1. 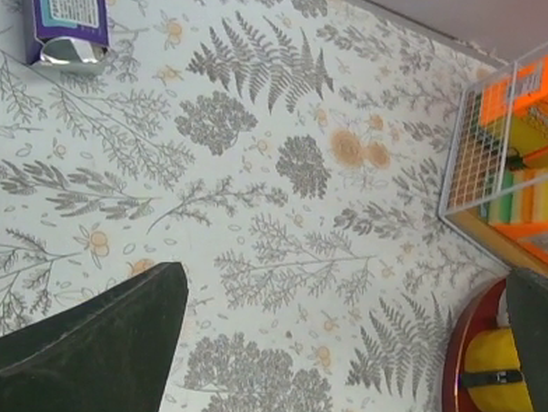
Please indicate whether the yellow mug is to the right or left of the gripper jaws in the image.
right
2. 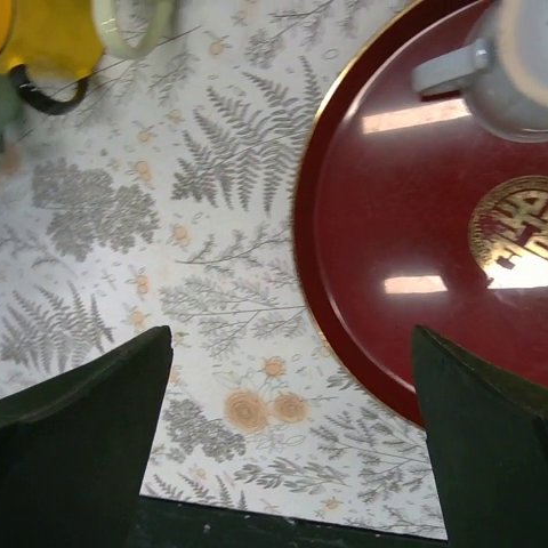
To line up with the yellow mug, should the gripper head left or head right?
left
